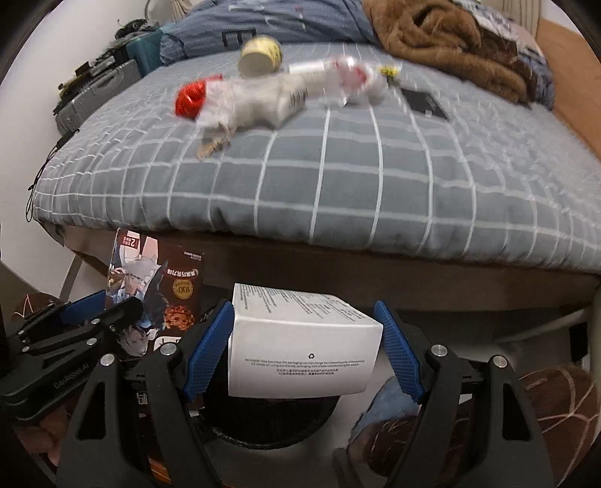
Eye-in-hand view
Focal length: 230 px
Prompt: What's the depth to the white carton at (300, 356), in centimetres?
Response: 10.2

Prompt: What distance separates the bin at (271, 424) from the camera, in centimetres?
Response: 33.8

Prompt: what is distance of point (236, 341) to the camera
Use centimetres.
Response: 9.9

Prompt: Can you tell me whether point (271, 129) or point (444, 324) is closer to the camera?
Response: point (271, 129)

Prompt: I'm trying to figure out if point (189, 67) or point (339, 406) is closer to the camera. Which?
Response: point (339, 406)

Prompt: In three-dimensional space, how far apart are the white carton at (300, 356) and point (271, 129), in centimetres?
Response: 20.4

Prompt: In this picture, how far from the camera is point (483, 315), in centimetres?
Response: 57.5

Prompt: How far into the scene is point (495, 332), counting from the camera, in centimetres?
Response: 53.7

